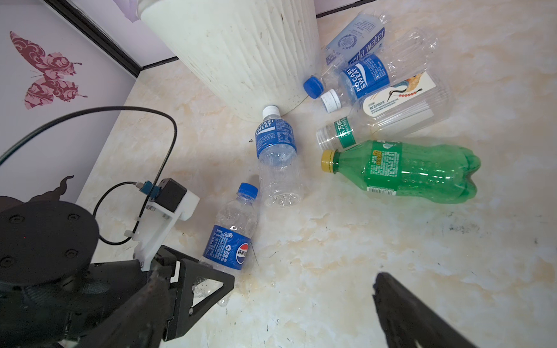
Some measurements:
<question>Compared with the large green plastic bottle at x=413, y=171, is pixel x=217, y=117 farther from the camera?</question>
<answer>Yes</answer>
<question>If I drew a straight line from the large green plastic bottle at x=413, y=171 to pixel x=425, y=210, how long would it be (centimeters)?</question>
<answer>It comes to 6 cm.</answer>
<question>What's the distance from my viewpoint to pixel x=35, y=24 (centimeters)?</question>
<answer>It's about 53 cm away.</answer>
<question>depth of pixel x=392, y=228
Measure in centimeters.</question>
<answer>Estimated at 27 cm.</answer>
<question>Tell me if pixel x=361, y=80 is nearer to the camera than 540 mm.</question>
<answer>Yes</answer>
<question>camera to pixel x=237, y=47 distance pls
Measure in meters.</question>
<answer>Its depth is about 0.27 m.</answer>
